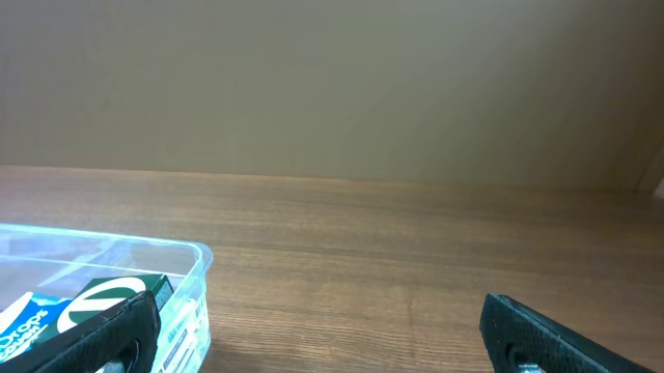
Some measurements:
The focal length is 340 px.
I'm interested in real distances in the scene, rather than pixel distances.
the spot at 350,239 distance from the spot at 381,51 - 296 millimeters.
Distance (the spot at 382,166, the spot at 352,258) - 242 millimeters.
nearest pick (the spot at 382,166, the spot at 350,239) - The spot at 350,239.
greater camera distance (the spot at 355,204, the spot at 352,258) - The spot at 355,204.
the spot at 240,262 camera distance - 404 millimeters.
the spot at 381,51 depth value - 523 millimeters.
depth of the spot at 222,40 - 534 millimeters.
